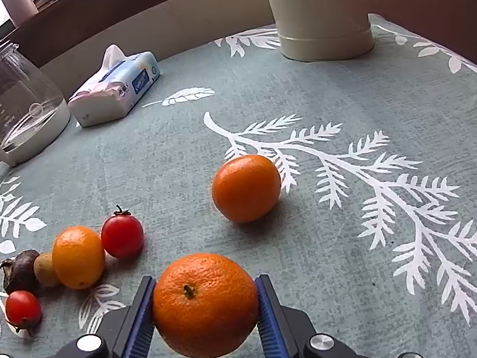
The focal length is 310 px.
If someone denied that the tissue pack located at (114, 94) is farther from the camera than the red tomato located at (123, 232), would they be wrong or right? Wrong
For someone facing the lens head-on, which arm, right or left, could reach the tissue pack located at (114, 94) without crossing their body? Right
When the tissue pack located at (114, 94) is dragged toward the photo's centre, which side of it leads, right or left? Right
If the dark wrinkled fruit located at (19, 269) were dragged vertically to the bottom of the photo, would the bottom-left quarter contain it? Yes
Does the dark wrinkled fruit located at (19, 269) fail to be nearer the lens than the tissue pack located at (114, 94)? No
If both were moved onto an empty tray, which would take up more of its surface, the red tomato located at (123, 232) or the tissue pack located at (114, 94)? The tissue pack
